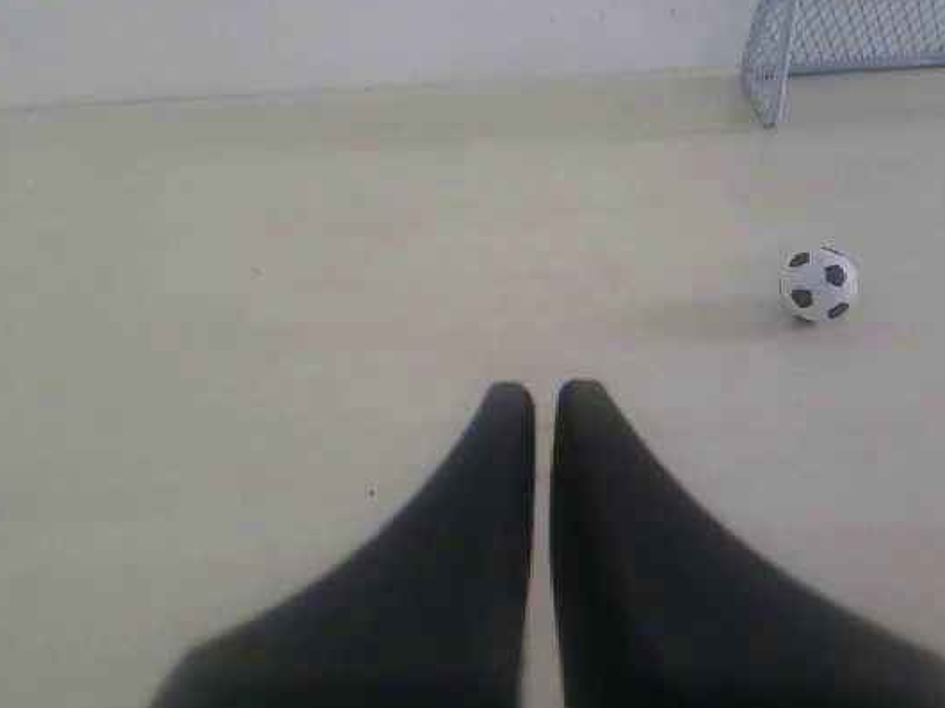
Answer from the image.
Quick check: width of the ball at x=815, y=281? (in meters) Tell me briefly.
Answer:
The true width of the ball at x=815, y=281 is 0.034m.
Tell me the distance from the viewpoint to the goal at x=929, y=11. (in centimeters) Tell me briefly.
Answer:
Seen from the camera, the goal at x=929, y=11 lies at a depth of 65.4cm.
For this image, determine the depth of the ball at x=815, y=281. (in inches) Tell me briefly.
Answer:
Looking through the camera, the ball at x=815, y=281 is about 15.7in away.
